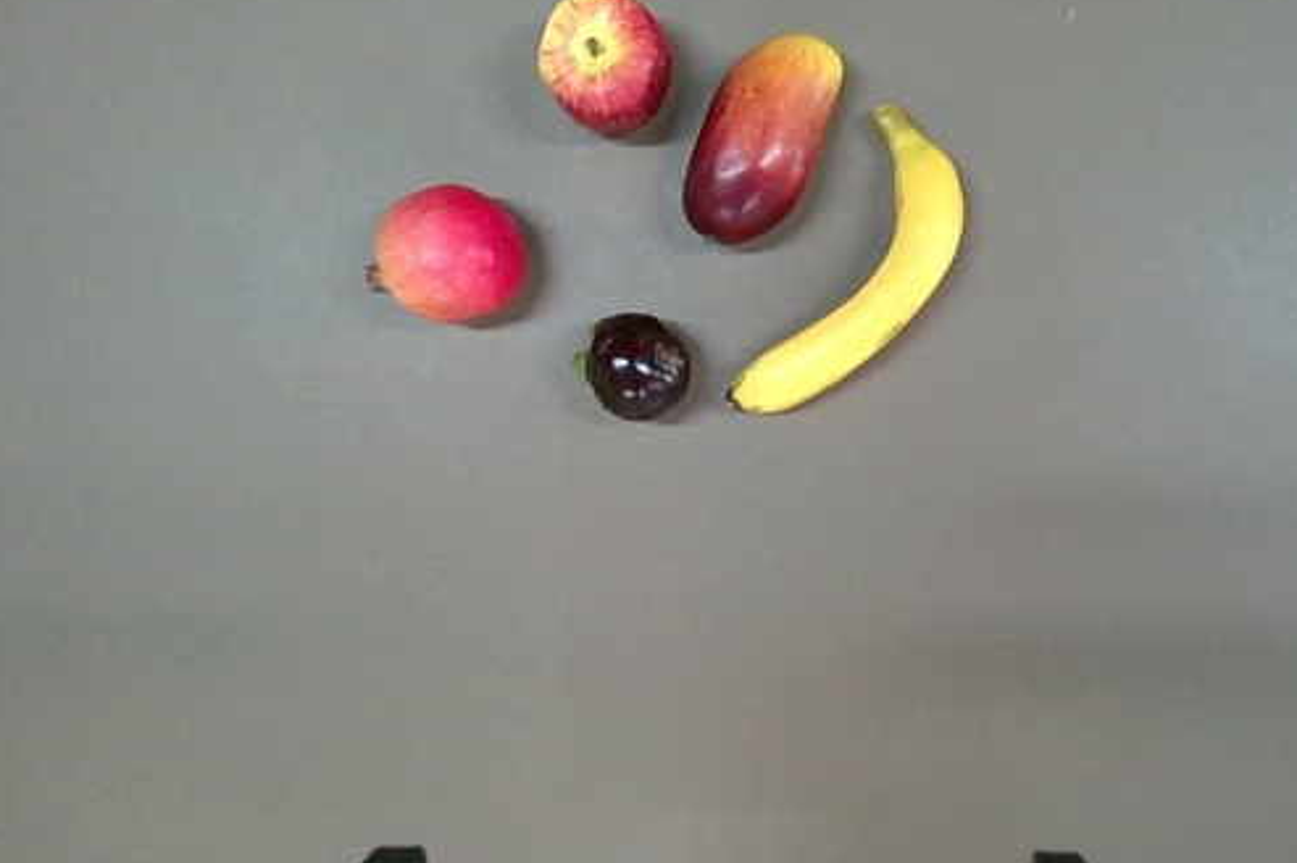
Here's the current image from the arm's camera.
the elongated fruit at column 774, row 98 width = 0.063 metres
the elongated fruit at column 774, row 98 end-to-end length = 0.118 metres
